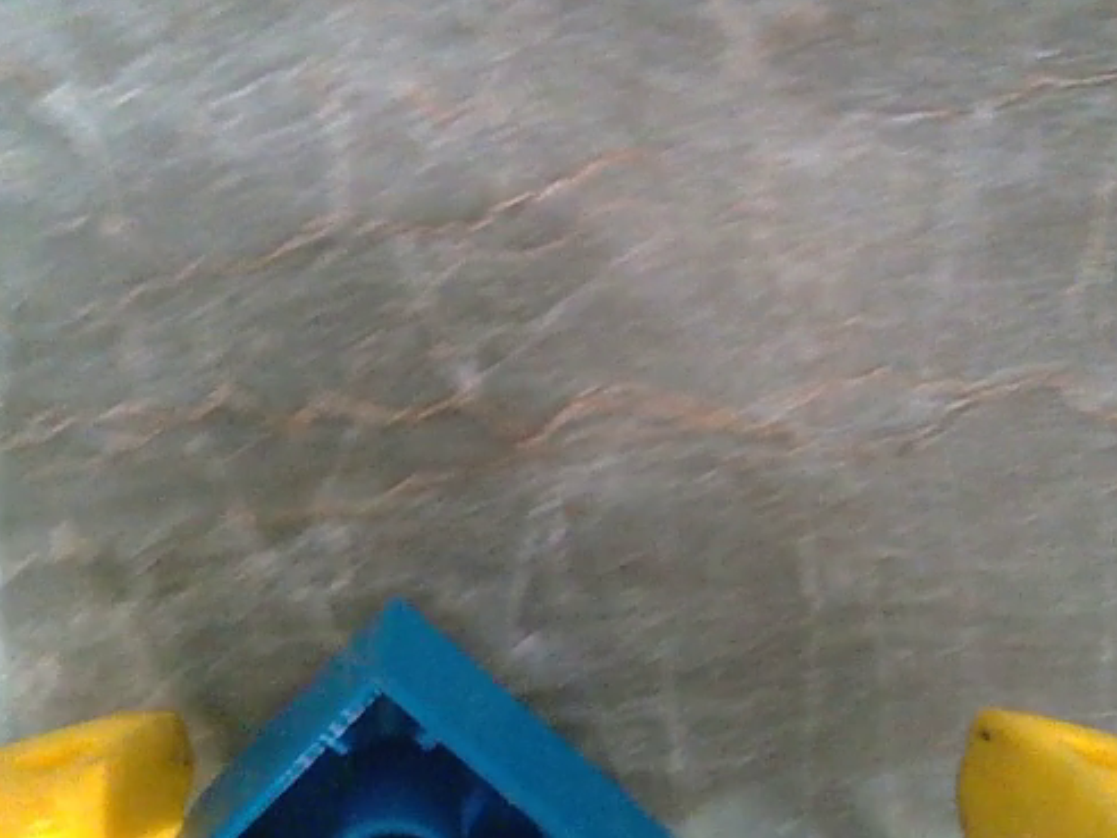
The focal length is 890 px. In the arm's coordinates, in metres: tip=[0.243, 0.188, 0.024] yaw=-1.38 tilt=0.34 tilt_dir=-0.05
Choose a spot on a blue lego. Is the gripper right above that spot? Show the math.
Blue lego: at (407, 827)
Spot straight below the gripper: (578, 755)
Offset right in the picture ~ -0.016 m
Offset up in the picture ~ 0.003 m
Picture right, in the arm's axes = (cos(yaw), sin(yaw)) = (cos(-1.38), sin(-1.38)) = (0.190, -0.982)
Picture up, in the arm's axes = (-sin(yaw), cos(yaw)) = (0.982, 0.190)
Move = offset right * picture right + offset up * picture up = -0.016 * (0.190, -0.982) + 0.003 * (0.982, 0.190) = (0.000, 0.016) m
Goal = tip + move = (0.243, 0.188) + (0.000, 0.016) = (0.243, 0.204) m
Length of the move = sqrt(0.000**2 + 0.016**2) = 0.016 m
Lined up (within 0.02 m)? 0.016 < 0.02, so yes
